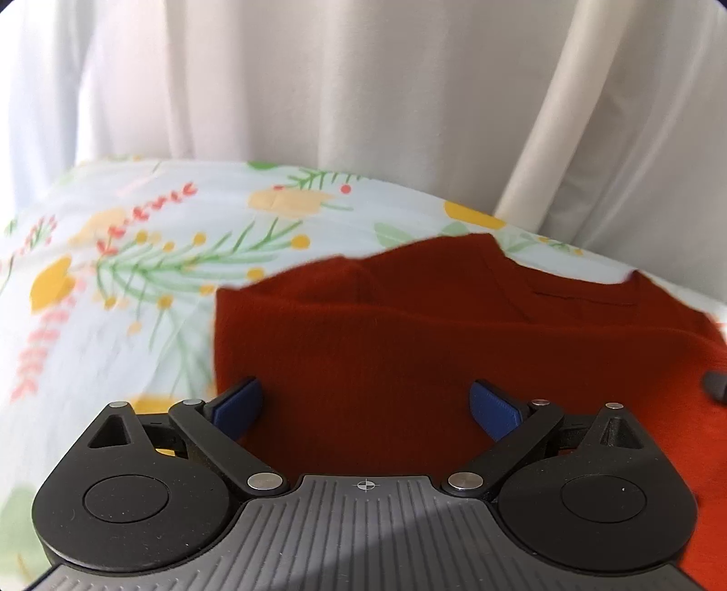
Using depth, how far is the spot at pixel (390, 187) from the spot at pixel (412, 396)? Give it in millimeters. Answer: 228 mm or so.
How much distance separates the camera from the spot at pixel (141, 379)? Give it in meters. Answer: That's 0.162 m.
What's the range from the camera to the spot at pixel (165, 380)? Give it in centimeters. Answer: Close to 16.5 cm.
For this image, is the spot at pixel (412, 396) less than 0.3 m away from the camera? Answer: yes
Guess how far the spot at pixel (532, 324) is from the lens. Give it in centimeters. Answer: It's 20.0 cm away.
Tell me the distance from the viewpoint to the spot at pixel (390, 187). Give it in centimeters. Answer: I'd say 32.2 cm.
